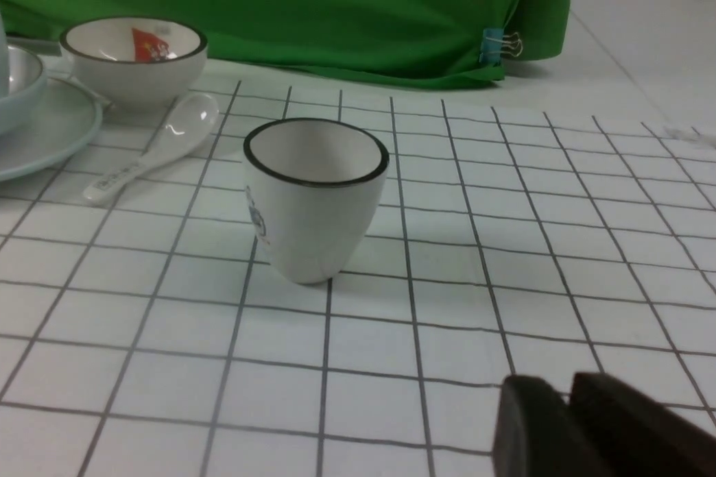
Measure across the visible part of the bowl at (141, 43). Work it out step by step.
True size ~ 9.8 cm
Edges: (71, 63), (205, 63)
Apparent size = 205 - 71 = 134 px
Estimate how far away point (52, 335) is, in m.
0.308
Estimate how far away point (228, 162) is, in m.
0.459
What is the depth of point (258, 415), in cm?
28.1
